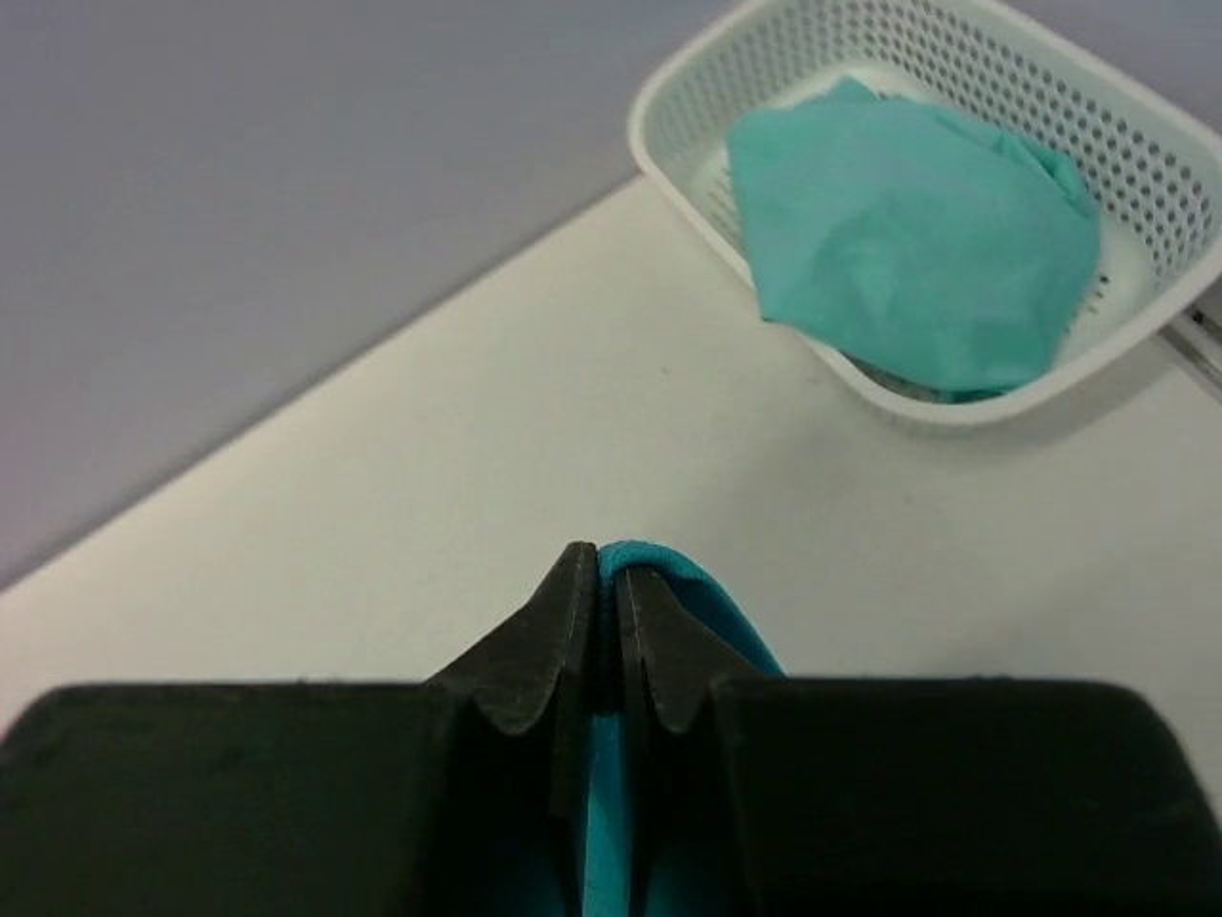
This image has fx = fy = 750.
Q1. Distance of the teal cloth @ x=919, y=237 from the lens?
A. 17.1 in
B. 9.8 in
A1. A

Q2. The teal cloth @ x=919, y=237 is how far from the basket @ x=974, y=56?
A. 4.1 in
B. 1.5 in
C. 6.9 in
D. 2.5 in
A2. C

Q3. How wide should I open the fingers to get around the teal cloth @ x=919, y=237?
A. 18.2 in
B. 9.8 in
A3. B

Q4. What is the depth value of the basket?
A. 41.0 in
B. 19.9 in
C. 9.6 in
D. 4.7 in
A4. B

